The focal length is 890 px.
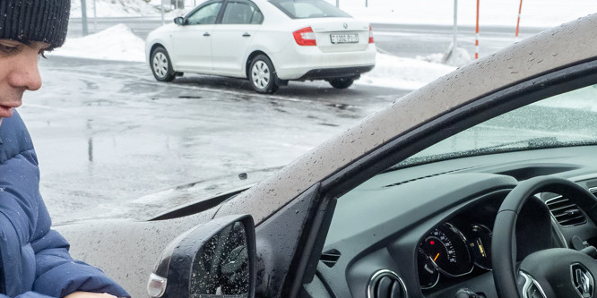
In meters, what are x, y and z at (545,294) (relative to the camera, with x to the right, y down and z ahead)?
(0.57, 0.34, 2.02)

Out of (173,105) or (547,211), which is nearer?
(547,211)

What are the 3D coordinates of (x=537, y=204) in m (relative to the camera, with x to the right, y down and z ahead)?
(0.64, 0.15, 2.34)

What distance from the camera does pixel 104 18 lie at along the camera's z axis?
140 ft

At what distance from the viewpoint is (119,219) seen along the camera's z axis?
2408mm

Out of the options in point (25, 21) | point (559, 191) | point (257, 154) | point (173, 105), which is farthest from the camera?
point (173, 105)

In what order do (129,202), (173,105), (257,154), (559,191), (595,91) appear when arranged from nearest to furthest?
(595,91)
(559,191)
(129,202)
(257,154)
(173,105)

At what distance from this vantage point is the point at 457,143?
2.31 m

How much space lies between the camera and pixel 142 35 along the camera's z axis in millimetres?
29044

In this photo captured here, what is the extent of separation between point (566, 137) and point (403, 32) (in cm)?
2541

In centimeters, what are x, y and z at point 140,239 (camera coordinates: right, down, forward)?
(-38, 22, 214)

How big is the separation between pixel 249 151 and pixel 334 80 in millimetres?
5645

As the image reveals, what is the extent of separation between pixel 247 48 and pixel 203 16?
1419mm

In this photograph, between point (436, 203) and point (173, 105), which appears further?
point (173, 105)

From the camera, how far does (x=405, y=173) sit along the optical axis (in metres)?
2.32

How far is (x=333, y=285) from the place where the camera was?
179cm

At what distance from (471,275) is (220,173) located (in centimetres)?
599

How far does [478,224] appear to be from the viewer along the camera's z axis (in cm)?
228

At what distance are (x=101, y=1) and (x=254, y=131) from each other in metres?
39.8

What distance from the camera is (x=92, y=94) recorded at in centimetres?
1423

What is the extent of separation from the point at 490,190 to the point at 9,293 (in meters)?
1.33

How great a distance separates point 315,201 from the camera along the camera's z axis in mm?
1690

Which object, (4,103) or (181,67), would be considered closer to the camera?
(4,103)
